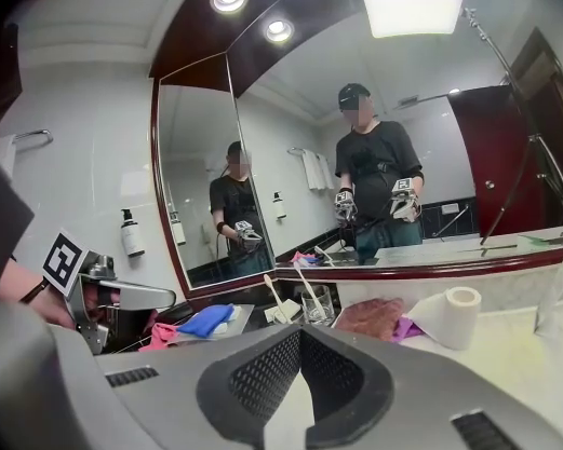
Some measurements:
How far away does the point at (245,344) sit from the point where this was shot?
6.8 cm
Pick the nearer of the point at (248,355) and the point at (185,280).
the point at (248,355)
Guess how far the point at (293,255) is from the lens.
111.0 cm
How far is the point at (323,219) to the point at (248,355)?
150.0 cm
